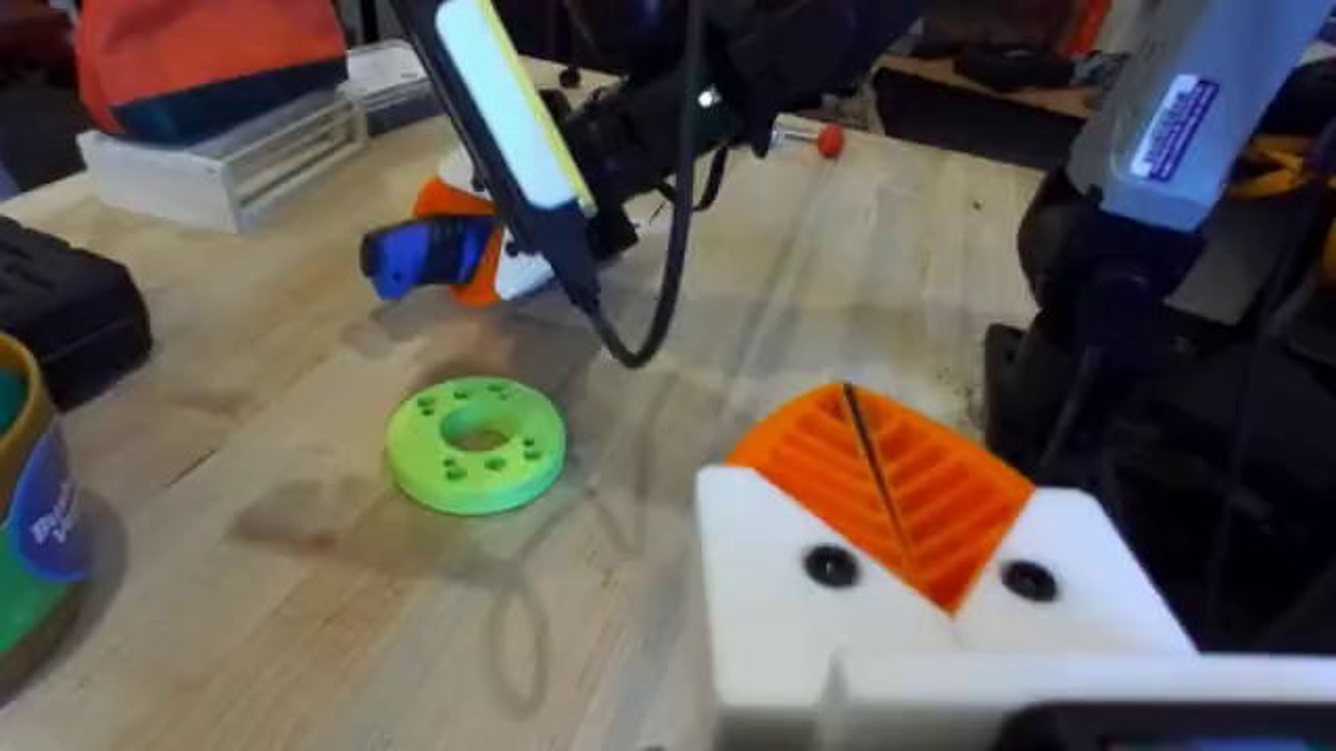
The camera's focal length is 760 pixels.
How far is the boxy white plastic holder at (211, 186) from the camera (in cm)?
56.4
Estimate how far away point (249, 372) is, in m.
0.432
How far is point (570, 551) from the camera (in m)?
0.356
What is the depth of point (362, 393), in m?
0.428
